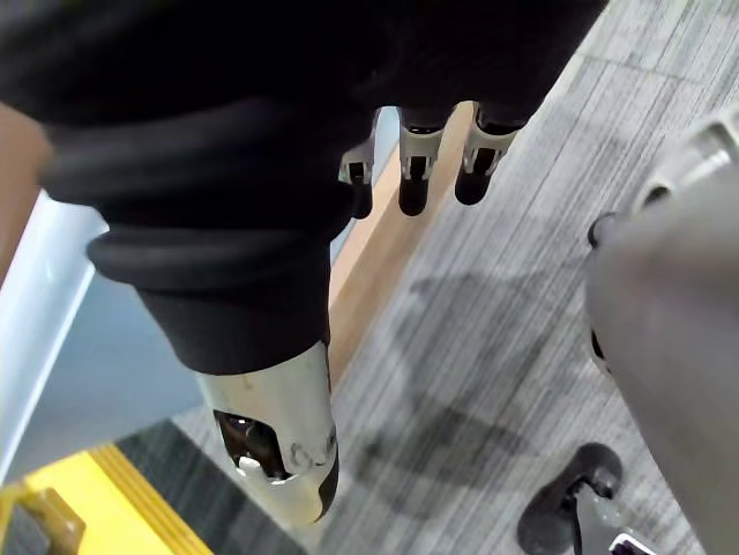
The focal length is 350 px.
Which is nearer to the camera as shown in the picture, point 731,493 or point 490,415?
point 731,493

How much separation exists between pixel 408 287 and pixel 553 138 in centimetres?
33.1

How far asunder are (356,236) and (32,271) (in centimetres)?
31.9

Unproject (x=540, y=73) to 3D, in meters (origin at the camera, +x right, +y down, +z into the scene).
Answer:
(0.038, -0.045, 0.073)

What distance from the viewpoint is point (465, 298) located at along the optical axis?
0.577m

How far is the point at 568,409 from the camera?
50.8 cm

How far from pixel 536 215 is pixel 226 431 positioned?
595 millimetres

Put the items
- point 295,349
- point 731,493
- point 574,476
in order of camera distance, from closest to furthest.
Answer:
point 295,349, point 731,493, point 574,476

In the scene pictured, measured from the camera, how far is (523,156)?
1.882 feet

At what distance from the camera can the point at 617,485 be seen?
0.477 m

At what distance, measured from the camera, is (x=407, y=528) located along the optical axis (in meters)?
0.562

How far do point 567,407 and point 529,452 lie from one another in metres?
0.087

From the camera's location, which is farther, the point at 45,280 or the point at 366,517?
the point at 366,517

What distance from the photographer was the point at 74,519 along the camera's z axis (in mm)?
527

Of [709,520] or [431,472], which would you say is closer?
[709,520]

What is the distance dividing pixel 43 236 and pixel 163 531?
1.847 ft

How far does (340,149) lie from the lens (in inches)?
2.19

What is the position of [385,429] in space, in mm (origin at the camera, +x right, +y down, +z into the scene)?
(42, 237, 595)

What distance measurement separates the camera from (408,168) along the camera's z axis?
0.169 m

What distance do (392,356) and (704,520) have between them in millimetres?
477

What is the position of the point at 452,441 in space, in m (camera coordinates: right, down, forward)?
(0.145, 0.240, 0.556)

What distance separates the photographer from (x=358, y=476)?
600 mm

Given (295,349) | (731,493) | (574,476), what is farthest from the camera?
(574,476)
